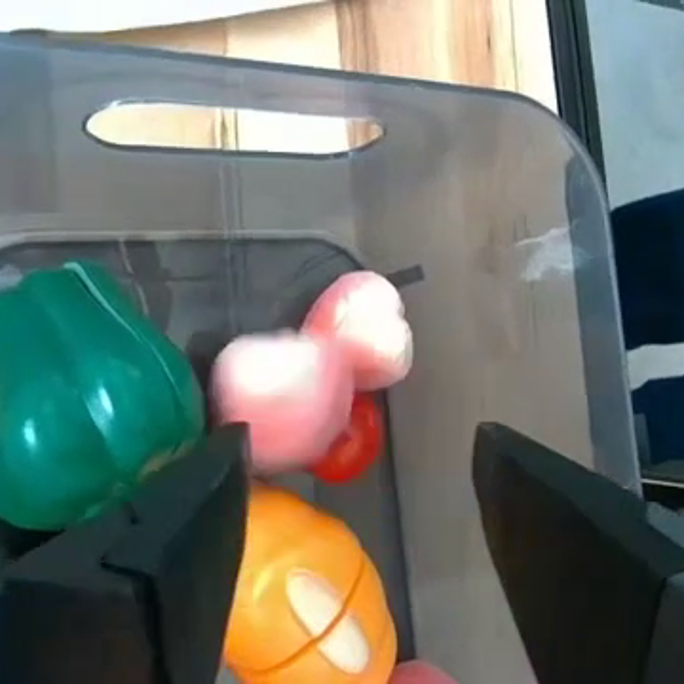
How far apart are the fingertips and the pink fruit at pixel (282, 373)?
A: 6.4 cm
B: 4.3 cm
B
